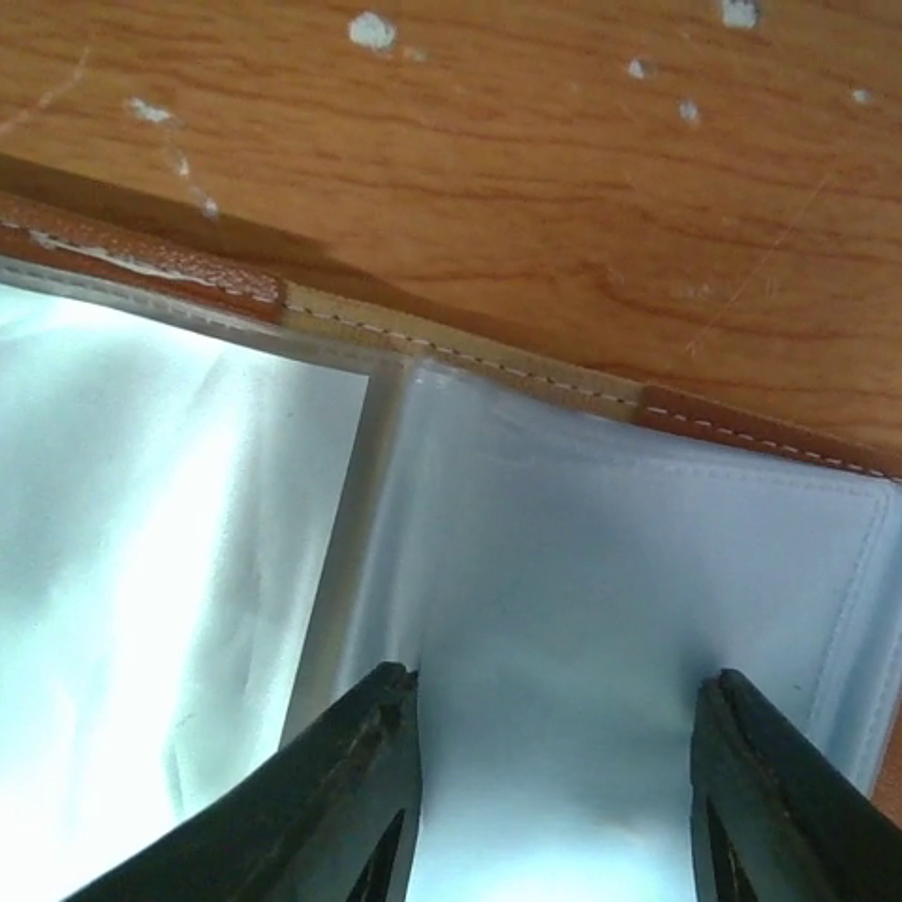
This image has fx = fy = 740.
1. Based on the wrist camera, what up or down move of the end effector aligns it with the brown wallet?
5.6 cm up
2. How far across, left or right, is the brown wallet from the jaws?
6.5 cm left
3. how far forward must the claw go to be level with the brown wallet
1.6 cm
